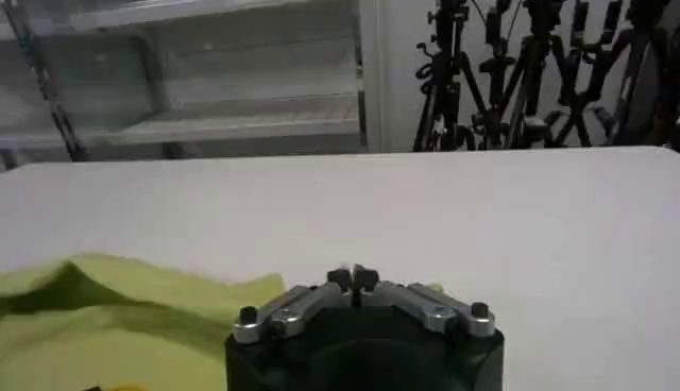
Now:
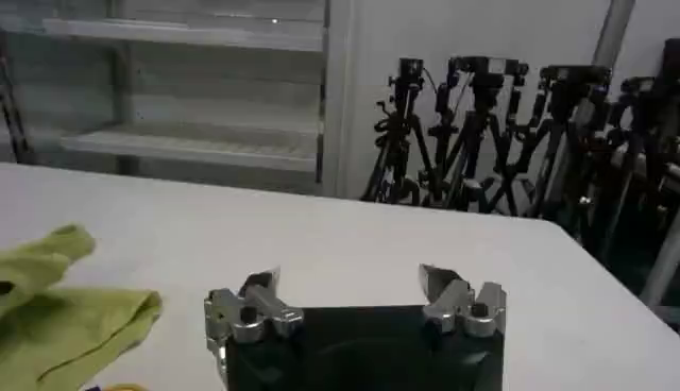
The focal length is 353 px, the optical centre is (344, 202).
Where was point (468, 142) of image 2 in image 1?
[527, 74]
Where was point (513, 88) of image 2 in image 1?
[579, 1]
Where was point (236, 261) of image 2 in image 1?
[289, 236]
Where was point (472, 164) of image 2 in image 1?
[533, 98]
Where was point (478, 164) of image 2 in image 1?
[540, 97]
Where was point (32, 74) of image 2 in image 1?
[71, 75]
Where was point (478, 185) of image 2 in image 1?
[542, 122]
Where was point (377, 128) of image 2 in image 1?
[419, 74]
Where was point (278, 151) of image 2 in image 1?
[317, 115]
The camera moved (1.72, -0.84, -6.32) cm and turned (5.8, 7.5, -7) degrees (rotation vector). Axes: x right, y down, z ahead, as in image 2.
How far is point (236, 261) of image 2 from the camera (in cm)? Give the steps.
Same point in image 1: (289, 236)
Lens distortion: small
With the camera's turn undone = (289, 236) rotated by (-5.8, -7.5, 7) degrees = (233, 264)
Parallax in x = 233 − 236 = -3 px, too small to triangulate
Estimated depth ≈ 44.7 cm
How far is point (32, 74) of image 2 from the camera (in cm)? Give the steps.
Same point in image 1: (71, 75)
Lens distortion: small
With the camera's turn undone = (71, 75) rotated by (-5.8, -7.5, 7) degrees = (19, 65)
Parallax in x = 19 − 32 = -13 px
Pixels from centre = 19 − 344 = -325 px
Depth = (focal length × move right − pixels from centre × move ahead) / parallax = (353 × 1.72 − (-325) × (-6.32)) / (-13) = (607.16 − 2054) / (-13) = -1446.84 / (-13) = 111.3 cm
